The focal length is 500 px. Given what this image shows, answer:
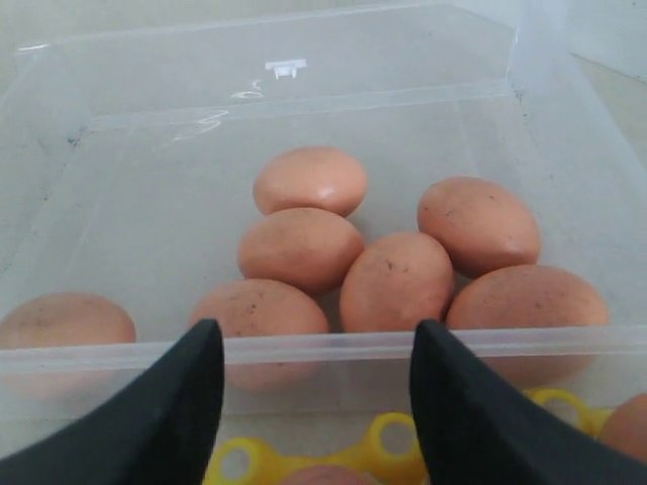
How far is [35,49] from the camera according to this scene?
33.6 cm

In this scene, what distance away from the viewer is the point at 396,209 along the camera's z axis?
0.28 m

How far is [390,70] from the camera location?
350 millimetres

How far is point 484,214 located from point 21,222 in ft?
0.88

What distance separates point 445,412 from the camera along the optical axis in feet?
0.31

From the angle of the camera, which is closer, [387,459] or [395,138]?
[387,459]

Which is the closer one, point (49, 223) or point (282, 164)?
point (282, 164)

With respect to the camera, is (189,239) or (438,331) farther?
(189,239)

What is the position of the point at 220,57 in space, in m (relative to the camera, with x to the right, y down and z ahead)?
(-0.069, -0.113, 0.342)

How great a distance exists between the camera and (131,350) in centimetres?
16.9

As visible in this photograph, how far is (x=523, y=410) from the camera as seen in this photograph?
7.9cm

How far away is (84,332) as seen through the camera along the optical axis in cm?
19.8

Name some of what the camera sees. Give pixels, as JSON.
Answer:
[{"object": "clear box", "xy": [152, 161]}]

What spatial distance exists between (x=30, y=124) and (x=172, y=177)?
0.09 m

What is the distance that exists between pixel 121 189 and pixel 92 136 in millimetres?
71

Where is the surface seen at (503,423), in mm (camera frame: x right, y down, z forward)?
(27, 30, 75)

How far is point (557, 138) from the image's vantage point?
277mm

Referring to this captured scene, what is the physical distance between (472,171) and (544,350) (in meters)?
0.16
